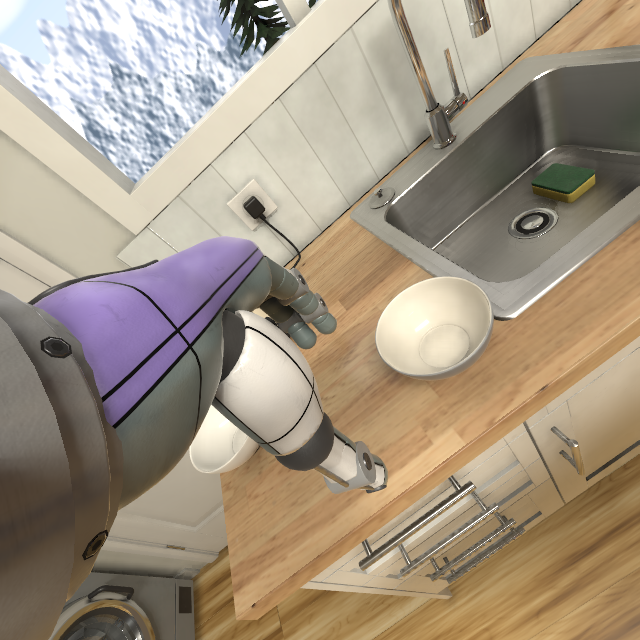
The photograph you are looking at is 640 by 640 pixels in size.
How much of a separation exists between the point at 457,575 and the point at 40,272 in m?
1.092

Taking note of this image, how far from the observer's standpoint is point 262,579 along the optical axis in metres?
0.424

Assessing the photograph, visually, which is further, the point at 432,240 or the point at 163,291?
the point at 432,240

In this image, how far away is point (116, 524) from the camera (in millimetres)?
1211

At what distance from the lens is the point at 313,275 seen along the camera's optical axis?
760mm

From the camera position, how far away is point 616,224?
16.32 inches

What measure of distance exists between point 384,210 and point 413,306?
1.124 feet

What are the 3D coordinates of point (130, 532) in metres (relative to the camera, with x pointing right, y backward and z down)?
(-0.730, -1.264, 0.819)

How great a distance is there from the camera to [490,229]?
75.7cm

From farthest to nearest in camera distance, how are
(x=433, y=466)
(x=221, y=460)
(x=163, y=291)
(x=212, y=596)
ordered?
(x=212, y=596) > (x=221, y=460) > (x=433, y=466) > (x=163, y=291)

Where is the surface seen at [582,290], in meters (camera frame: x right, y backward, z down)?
(0.318, -0.397, -0.036)

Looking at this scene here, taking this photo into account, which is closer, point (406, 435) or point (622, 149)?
point (406, 435)

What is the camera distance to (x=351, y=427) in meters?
0.475

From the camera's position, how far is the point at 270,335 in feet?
0.307

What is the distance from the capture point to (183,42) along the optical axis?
178.6cm

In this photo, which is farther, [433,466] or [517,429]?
[517,429]

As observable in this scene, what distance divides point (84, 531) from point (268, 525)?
0.493 m

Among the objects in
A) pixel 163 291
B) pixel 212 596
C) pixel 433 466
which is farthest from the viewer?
pixel 212 596

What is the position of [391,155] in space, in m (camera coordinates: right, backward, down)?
(0.176, -0.807, -0.405)

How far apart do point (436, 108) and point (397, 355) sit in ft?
1.856

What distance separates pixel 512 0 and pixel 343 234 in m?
0.615

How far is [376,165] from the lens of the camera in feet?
2.650

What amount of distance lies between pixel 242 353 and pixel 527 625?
1.279 meters
